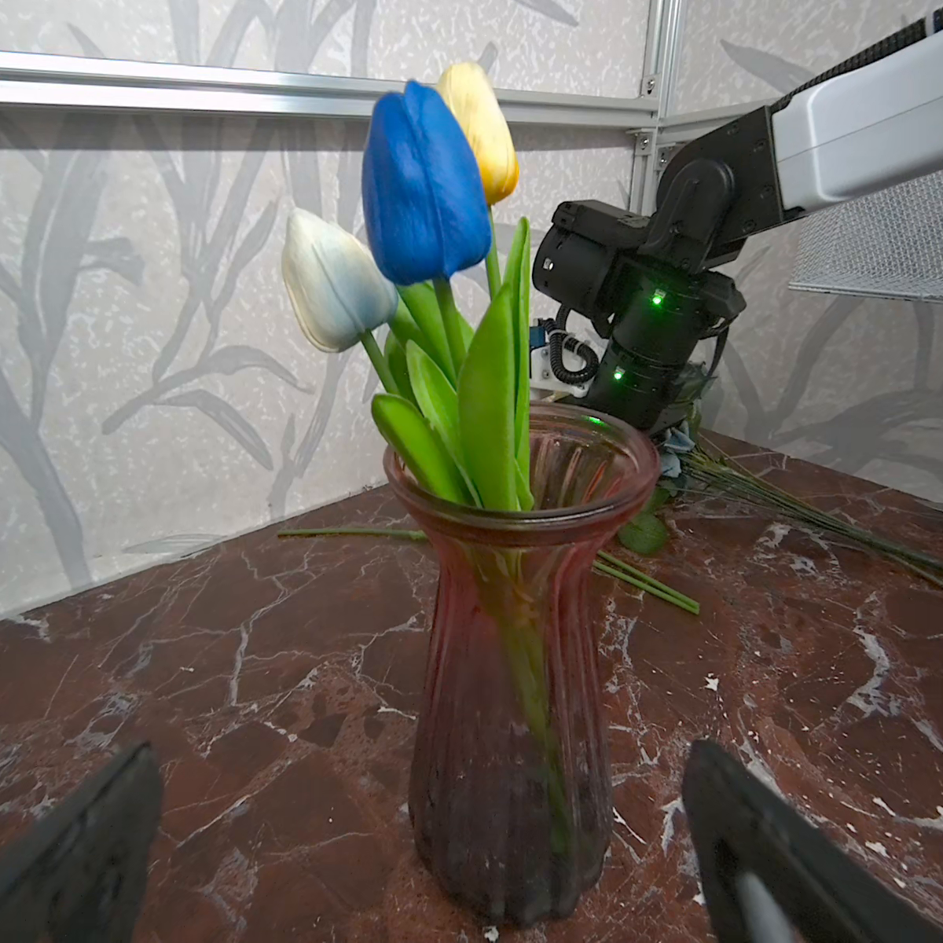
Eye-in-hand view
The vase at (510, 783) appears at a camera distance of 0.22 meters.
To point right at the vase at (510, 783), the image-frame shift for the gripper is down.
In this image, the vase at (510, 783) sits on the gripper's right.
